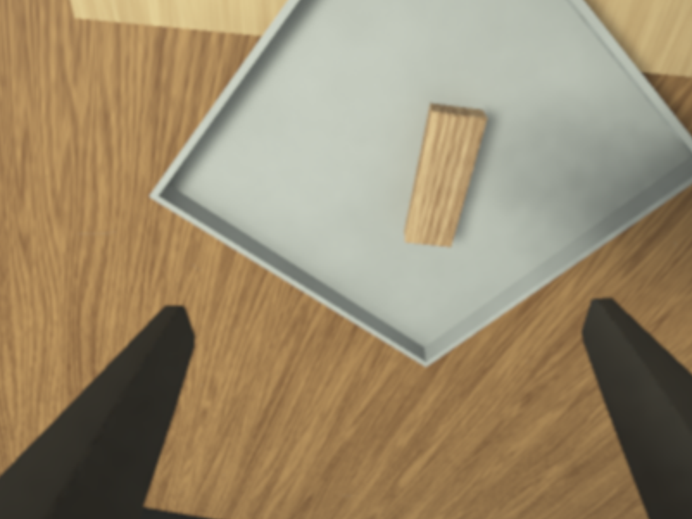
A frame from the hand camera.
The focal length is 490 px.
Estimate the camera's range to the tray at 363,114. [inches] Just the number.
11.0

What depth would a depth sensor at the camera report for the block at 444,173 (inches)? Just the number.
11.2

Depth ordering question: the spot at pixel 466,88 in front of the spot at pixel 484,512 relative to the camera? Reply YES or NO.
YES

